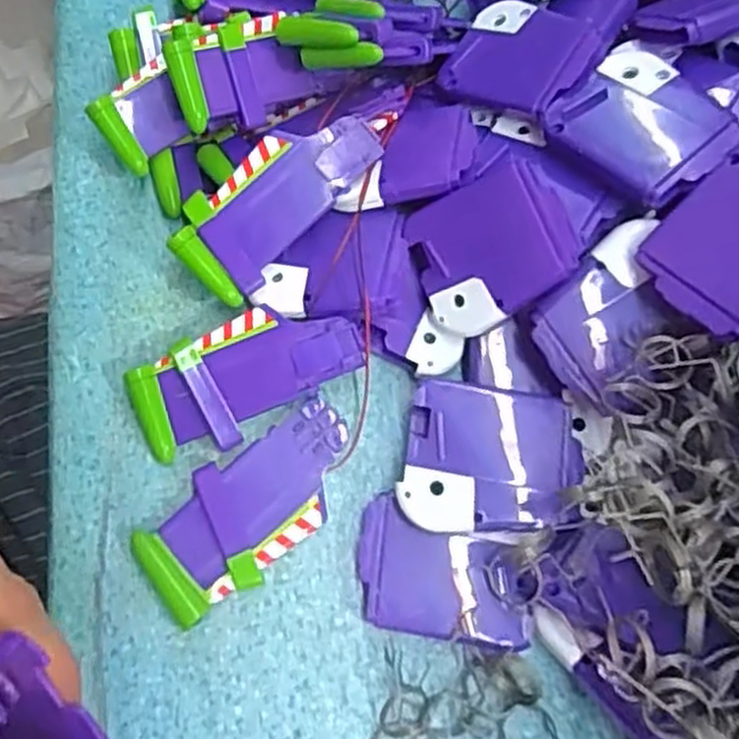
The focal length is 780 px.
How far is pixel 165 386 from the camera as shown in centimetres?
30.7

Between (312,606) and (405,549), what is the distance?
0.04m

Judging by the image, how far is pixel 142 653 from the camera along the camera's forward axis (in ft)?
0.98

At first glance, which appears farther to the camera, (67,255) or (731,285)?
(67,255)

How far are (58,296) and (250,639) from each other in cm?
15.3

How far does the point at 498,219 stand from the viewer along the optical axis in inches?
11.72

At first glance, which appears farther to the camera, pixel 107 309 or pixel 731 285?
pixel 107 309

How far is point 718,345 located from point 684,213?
46 millimetres

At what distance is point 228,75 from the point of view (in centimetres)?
30.6

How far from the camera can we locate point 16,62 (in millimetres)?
758

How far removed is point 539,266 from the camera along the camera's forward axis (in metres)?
0.29

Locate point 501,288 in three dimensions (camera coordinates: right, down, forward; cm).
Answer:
(4.8, -3.3, 30.0)

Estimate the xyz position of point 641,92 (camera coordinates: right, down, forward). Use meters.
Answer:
(0.102, -0.107, 0.295)

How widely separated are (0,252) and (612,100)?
1.974 feet

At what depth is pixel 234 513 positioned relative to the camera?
0.31 m

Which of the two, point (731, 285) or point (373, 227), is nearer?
point (731, 285)

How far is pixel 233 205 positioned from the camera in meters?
0.30

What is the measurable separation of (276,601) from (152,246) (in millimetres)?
148

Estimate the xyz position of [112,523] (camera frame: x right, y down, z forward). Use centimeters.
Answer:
(-9.9, 5.6, 30.6)

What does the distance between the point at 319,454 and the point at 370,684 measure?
78 mm

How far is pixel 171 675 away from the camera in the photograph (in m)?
0.30
